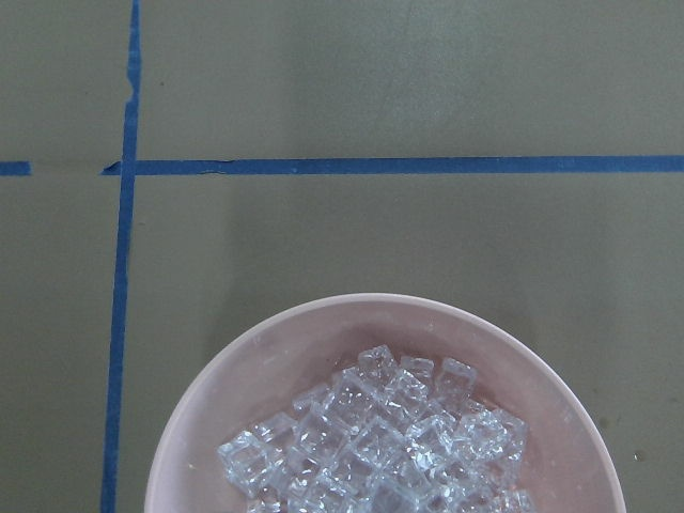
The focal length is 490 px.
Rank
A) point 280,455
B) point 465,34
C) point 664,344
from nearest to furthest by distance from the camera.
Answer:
point 280,455 → point 664,344 → point 465,34

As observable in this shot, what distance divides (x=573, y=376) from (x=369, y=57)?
0.24 metres

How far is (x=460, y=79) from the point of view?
12.50 inches

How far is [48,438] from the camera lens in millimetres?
328

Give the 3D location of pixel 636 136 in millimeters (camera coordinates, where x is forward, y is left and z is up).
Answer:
(304, -181, 73)

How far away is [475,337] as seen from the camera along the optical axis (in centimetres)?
22.5

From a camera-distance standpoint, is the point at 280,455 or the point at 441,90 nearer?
the point at 280,455

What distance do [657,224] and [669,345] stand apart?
0.07 meters

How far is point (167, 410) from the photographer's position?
0.32m

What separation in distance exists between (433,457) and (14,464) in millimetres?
280

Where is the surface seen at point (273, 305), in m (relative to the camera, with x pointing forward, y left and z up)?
(0.319, 0.045, -0.032)

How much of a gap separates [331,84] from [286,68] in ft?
0.11

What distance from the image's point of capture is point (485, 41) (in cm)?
31.8

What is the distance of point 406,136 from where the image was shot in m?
0.32

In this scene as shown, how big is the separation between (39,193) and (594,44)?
0.38m

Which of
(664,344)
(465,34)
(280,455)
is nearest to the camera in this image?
(280,455)

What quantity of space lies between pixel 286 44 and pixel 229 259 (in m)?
0.15

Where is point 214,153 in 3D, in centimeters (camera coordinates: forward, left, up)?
(33.1, 8.6, 6.8)

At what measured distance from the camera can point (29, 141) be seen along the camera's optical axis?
346 millimetres

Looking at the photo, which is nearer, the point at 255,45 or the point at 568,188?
the point at 568,188

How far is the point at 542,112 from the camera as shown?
1.019 ft

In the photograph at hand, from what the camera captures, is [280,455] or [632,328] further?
[632,328]

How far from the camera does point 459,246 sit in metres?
0.31
